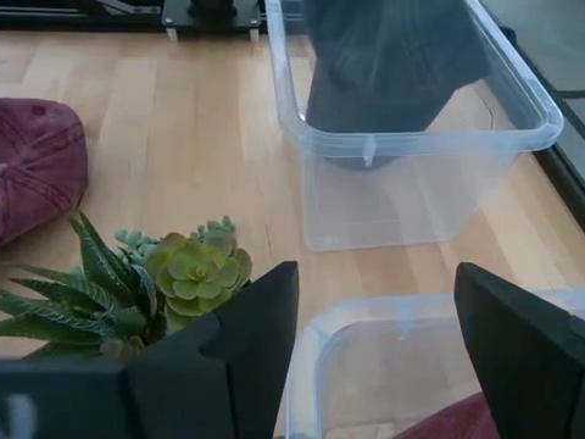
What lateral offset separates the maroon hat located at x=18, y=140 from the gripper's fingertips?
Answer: Left by 281 millimeters
